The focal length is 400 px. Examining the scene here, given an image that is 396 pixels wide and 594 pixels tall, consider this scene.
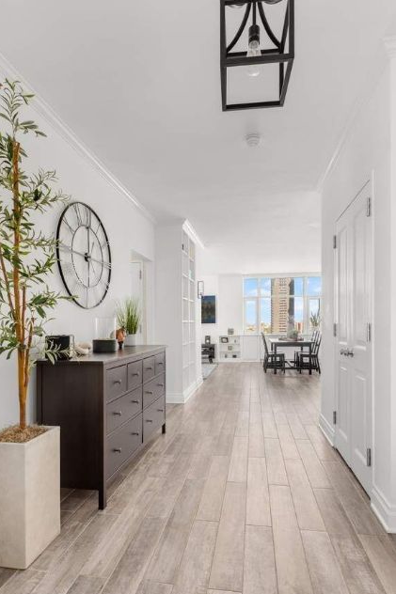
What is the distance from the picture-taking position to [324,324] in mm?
3934

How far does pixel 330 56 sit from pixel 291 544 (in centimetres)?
260

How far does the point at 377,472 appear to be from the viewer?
89.2 inches

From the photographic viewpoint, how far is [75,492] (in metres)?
2.64

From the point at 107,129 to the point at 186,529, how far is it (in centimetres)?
274

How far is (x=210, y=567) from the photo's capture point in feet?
5.73

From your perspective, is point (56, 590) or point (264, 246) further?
point (264, 246)

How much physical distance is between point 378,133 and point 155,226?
3.73 m

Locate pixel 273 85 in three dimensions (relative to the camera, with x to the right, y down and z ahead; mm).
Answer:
(459, -1285, 2497)

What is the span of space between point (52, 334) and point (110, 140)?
158cm

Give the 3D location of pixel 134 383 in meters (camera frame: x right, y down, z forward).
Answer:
(-0.49, 0.67, 3.01)

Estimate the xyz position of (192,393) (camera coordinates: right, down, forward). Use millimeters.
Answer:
(-88, 1532, 6193)

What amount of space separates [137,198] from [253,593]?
399 centimetres

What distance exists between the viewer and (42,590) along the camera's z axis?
1.60 meters

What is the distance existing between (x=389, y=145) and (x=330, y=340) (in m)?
1.94

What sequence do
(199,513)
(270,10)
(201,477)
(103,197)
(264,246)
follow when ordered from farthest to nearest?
(264,246), (103,197), (201,477), (199,513), (270,10)

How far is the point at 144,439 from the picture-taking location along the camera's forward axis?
3.22 metres

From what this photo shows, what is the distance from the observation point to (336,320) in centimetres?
343

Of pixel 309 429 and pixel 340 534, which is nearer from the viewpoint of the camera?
pixel 340 534

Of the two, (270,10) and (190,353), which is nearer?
(270,10)

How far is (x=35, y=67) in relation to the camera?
2.33 meters

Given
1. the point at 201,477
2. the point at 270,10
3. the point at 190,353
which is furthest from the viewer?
the point at 190,353

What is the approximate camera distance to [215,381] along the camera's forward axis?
7739 mm
